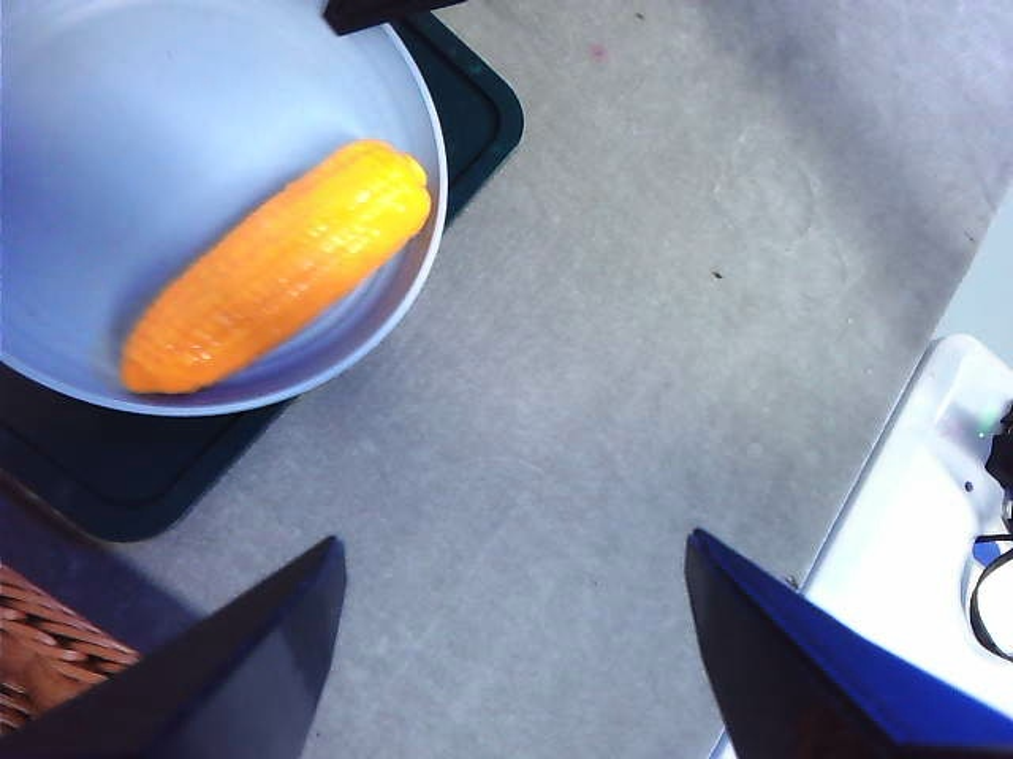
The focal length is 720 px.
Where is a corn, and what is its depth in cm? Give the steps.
Location: (277, 266)
Edge pixels: (125, 385), (418, 163)
Size in pixels = sqrt((418 - 125)^2 + (385 - 163)^2) = 368 px
Physical size: about 13.5 cm
Distance from the camera = focal length * physical size / size in pixels = 720 * 13.5 / 368 = 26.4 cm
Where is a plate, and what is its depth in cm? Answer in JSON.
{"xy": [95, 128], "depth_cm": 28.4}
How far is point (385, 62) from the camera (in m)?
0.293
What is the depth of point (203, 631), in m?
0.089
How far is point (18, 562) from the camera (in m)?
0.264
